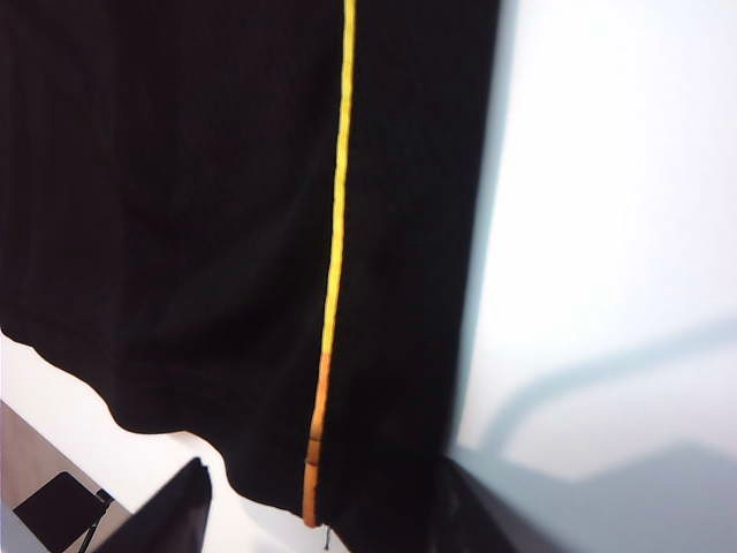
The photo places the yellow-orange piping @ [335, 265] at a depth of 10.6 centimetres.
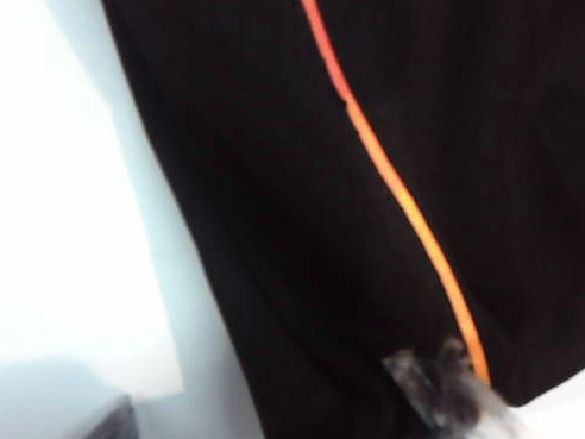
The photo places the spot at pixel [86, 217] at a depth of 10.2 centimetres.
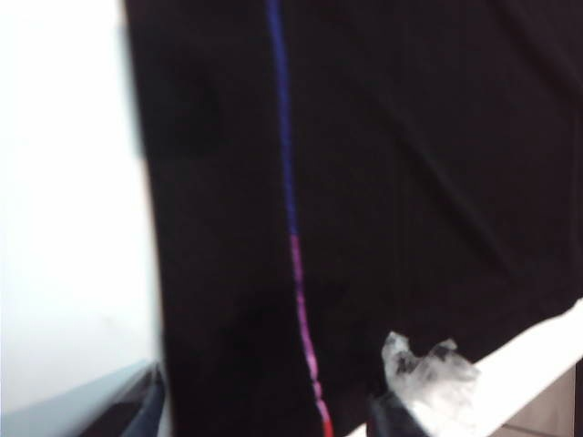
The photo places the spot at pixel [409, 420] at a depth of 8.1 centimetres.
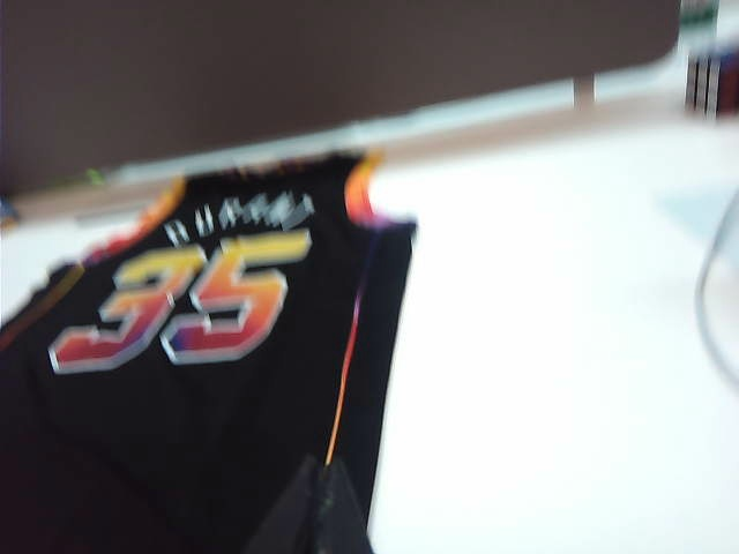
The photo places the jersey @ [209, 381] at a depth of 38.6 centimetres.
